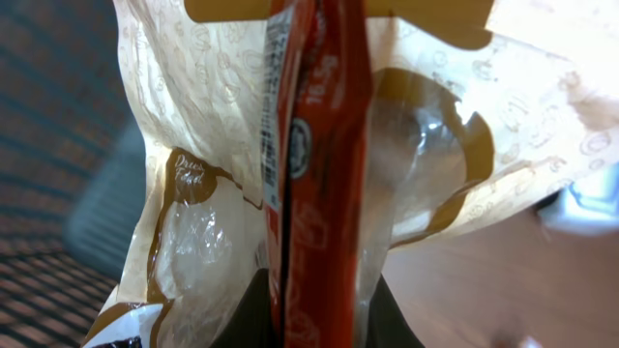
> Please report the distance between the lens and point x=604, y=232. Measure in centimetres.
52.3 centimetres.
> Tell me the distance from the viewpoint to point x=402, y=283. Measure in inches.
18.9 inches.
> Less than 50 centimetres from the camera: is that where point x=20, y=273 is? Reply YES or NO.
YES.
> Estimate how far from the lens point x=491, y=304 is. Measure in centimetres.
48.1 centimetres.
